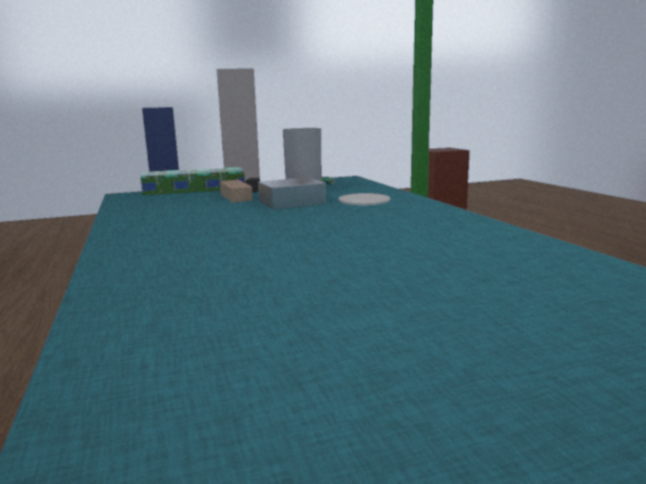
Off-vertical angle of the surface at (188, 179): 0 degrees
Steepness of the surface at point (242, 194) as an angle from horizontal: 90 degrees
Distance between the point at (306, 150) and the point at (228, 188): 170 millimetres
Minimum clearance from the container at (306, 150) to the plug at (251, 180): 63 millimetres
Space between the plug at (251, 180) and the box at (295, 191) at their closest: 110 millimetres
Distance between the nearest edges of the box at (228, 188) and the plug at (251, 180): 13 millimetres
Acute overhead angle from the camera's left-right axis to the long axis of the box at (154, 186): 13 degrees
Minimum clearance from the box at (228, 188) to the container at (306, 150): 81 millimetres
